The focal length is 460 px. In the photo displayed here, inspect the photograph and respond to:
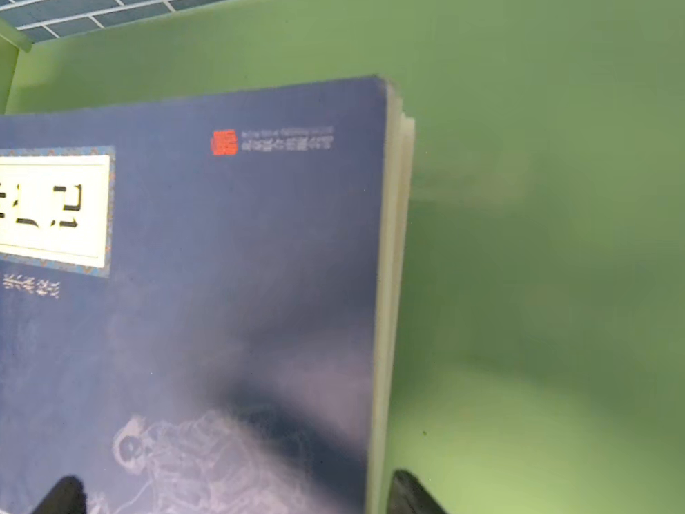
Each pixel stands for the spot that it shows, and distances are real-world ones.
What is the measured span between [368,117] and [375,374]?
48mm

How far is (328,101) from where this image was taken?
100mm

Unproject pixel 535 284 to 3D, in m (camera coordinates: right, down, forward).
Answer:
(0.048, 0.006, 0.140)

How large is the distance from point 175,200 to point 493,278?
0.088m

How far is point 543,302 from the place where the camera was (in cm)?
13.9

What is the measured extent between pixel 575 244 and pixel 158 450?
118mm

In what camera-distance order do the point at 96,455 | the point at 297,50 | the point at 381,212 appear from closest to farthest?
the point at 381,212
the point at 96,455
the point at 297,50

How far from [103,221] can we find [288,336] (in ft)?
0.206

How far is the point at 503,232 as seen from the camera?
0.145 metres

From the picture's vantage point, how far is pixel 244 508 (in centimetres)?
10.6

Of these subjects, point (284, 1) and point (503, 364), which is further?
point (284, 1)

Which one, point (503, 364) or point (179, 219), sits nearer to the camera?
point (179, 219)

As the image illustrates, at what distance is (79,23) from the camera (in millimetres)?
548

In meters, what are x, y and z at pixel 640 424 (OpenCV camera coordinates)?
(0.065, 0.035, 0.130)

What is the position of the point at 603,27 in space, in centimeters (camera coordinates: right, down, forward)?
(6.9, -6.0, 14.9)

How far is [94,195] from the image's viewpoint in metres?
0.122

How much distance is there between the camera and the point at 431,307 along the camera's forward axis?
5.71 inches

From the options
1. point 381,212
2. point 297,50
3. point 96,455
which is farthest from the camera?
point 297,50

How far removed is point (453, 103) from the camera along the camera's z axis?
6.09 inches

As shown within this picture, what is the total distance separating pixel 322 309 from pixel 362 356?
0.038 feet

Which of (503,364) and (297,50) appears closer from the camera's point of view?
(503,364)

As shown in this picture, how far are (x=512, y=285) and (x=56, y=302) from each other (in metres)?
0.130

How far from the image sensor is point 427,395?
0.462 feet
